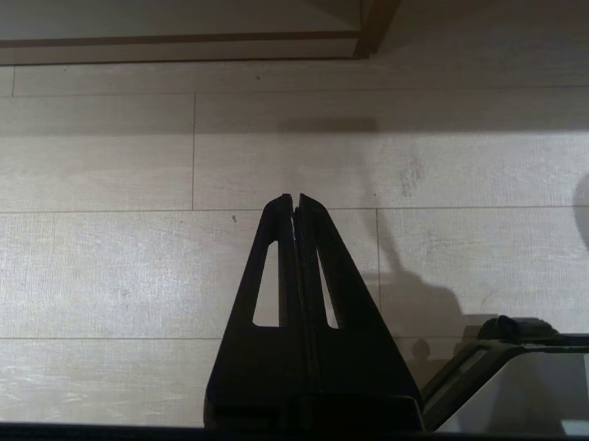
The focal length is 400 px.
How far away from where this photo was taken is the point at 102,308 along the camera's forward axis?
0.587 m

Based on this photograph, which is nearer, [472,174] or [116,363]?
[116,363]

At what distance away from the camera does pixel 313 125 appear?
2.124ft

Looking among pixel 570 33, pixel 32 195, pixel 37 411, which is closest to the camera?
pixel 37 411

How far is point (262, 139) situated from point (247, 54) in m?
0.139

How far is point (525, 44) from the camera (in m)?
0.683

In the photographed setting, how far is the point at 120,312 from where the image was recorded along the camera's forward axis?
1.928 ft

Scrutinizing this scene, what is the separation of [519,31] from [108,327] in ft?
2.663

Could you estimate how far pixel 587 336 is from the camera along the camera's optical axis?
0.411 meters

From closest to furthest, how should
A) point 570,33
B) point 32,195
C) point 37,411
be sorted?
point 37,411 < point 32,195 < point 570,33

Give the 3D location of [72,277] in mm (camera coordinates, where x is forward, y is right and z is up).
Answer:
(590, -345, -88)

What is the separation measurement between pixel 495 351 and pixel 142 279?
472 mm

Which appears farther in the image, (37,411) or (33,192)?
(33,192)

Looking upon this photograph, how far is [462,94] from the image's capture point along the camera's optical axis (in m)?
0.667

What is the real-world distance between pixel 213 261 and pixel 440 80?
1.531 feet

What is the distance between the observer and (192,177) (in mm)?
624

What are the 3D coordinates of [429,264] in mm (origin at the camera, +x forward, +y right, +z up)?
(628, 205, -67)

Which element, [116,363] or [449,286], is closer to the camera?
[116,363]

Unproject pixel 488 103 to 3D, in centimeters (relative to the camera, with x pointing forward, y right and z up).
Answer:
(66.7, 31.0, 18.9)

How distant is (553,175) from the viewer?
0.658 metres

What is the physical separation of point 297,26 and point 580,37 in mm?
468

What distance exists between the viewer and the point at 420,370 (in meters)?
0.604

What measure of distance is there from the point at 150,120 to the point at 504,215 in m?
0.580
